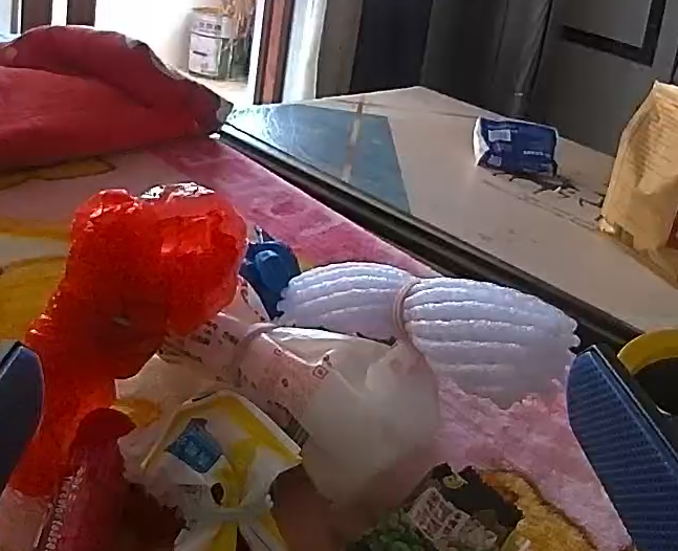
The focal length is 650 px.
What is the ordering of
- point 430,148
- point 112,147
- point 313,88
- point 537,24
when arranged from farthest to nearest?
1. point 537,24
2. point 313,88
3. point 430,148
4. point 112,147

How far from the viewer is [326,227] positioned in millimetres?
518

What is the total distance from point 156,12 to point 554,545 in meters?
2.90

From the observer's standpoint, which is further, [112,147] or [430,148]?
[430,148]

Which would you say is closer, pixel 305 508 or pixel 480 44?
pixel 305 508

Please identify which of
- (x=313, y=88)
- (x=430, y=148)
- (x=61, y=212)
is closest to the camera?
(x=61, y=212)

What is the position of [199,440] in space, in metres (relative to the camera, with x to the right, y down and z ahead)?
(-0.048, 0.059, 0.218)

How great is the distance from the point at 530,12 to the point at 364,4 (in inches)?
26.99

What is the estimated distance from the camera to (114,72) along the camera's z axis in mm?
593

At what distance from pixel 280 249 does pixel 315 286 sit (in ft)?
0.17

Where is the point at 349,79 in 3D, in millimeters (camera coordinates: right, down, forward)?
(37, -634, 2021)

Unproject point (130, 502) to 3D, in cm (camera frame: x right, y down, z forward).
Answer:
(-8.0, 9.2, 23.5)

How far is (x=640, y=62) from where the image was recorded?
2226 mm

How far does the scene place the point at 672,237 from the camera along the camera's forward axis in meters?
0.81

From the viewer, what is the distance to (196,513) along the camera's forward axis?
8.27 inches

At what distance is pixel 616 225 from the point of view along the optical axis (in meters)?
0.91

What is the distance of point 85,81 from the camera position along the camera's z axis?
1.939 ft

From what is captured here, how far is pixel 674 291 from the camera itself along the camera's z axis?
31.86 inches

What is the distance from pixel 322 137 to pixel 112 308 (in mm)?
960

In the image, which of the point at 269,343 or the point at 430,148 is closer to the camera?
the point at 269,343

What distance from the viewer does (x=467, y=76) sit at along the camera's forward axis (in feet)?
7.67

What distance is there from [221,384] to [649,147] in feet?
2.54

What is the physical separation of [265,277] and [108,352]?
10.2 centimetres
